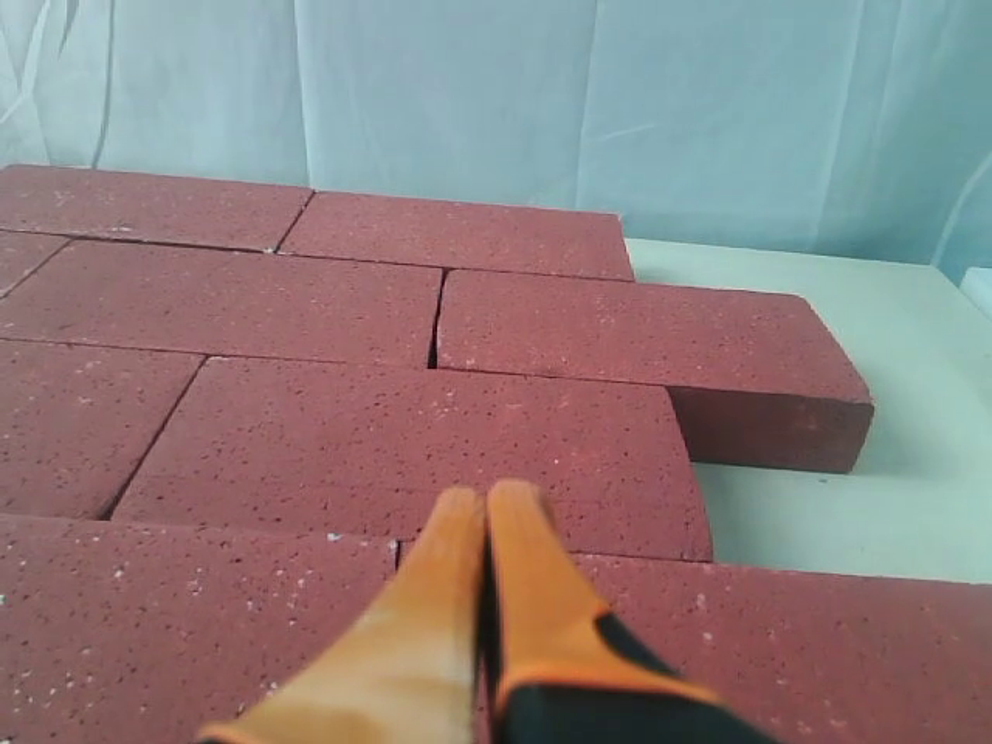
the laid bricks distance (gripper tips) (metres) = 0.223
